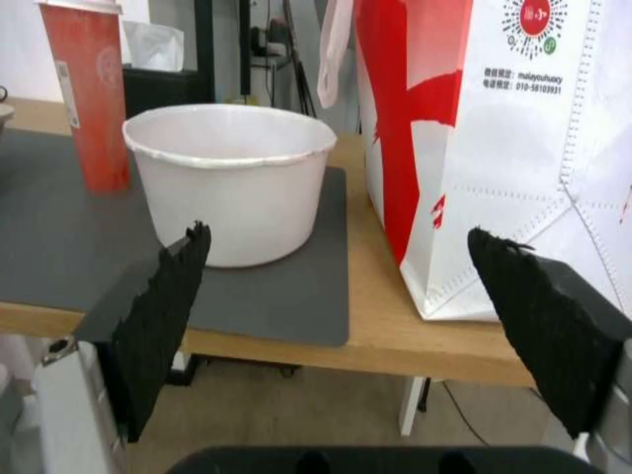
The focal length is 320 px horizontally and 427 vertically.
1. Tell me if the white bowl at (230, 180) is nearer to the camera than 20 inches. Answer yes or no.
yes
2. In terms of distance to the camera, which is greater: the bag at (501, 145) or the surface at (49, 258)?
surface at (49, 258)
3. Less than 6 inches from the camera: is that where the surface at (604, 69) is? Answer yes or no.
no
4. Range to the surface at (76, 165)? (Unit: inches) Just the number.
20
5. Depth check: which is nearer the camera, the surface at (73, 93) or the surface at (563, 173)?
surface at (563, 173)
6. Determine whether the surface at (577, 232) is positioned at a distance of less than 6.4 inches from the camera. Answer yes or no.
no
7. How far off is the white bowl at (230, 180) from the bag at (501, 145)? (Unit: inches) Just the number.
9
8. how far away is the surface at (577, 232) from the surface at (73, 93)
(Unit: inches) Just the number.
21
